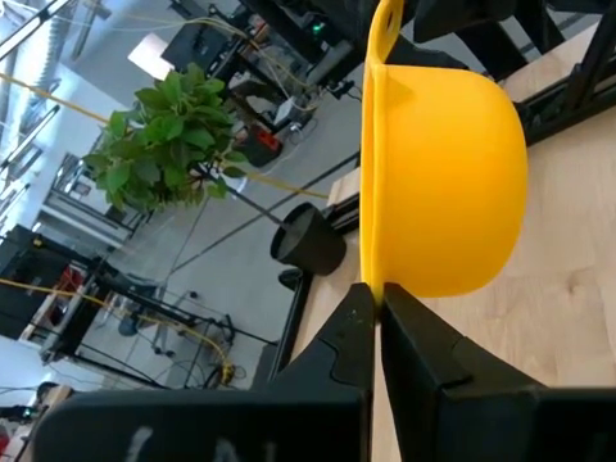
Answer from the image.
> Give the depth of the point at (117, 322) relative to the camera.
3730mm from the camera.
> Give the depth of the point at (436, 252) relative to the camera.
106mm from the camera.
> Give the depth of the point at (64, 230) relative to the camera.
4788mm from the camera.
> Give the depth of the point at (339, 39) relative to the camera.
1020mm from the camera.
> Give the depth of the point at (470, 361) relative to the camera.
62mm from the camera.
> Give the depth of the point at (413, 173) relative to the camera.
103mm from the camera.
